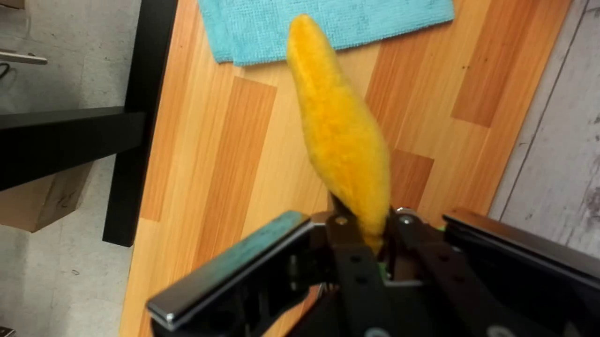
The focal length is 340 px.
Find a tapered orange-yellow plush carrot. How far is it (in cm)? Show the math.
Location: (344, 140)
Edge pixels: (307, 148), (376, 119)
Span in pixels = √((376 - 307)² + (148 - 119)²) = 75 px
Real span ≈ 3.2 cm
Depth = focal length × real span / span in pixels = 340 × 3.2 / 75 = 14.5 cm
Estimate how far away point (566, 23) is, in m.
0.220
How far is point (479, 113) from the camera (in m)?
0.236
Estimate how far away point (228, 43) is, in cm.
22.3
